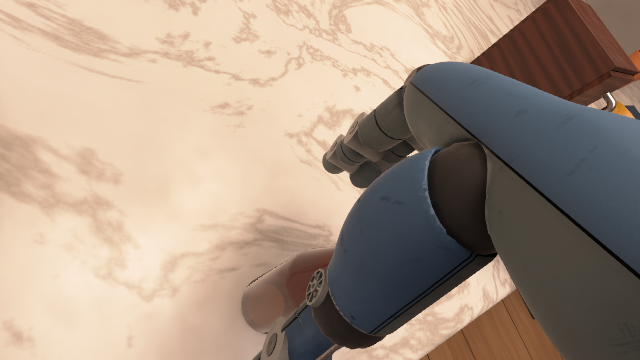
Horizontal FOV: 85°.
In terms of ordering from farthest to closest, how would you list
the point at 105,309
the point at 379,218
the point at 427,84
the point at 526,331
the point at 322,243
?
the point at 526,331
the point at 322,243
the point at 105,309
the point at 427,84
the point at 379,218

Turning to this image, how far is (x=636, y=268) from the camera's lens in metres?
0.064

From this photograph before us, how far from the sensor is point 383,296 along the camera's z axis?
129 millimetres

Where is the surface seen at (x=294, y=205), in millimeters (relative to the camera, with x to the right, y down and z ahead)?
(-29, 29, 403)

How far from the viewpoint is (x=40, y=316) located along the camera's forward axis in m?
0.248

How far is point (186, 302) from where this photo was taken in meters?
0.301

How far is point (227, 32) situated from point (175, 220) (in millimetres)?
274

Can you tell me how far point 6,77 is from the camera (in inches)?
11.98

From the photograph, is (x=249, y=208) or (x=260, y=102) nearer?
(x=249, y=208)

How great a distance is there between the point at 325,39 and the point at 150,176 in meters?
0.377

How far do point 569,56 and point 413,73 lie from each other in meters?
0.668

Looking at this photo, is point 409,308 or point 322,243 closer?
point 409,308

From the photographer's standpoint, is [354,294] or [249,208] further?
[249,208]

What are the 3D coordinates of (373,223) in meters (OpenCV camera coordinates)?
(0.019, 0.015, 0.125)

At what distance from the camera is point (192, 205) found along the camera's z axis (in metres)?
0.341

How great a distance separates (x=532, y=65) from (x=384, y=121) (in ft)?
2.219

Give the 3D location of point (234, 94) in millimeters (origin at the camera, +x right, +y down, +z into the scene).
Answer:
(-104, -104, 428)

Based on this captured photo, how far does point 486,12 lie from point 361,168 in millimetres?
1055

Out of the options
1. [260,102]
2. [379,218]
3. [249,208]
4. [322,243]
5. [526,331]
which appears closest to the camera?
[379,218]

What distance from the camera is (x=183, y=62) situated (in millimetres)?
410

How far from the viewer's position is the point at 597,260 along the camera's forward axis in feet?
0.226

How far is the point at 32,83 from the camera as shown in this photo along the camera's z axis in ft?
1.028

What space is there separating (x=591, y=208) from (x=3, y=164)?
0.365 metres
